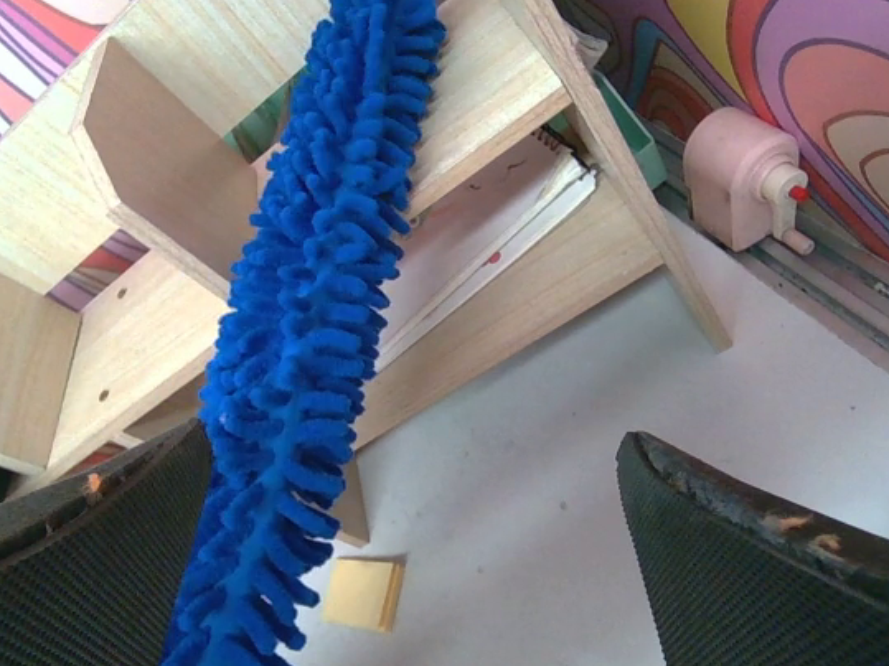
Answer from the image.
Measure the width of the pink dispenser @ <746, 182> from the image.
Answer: 8.2 centimeters
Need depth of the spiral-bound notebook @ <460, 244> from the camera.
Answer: 43.5 centimeters
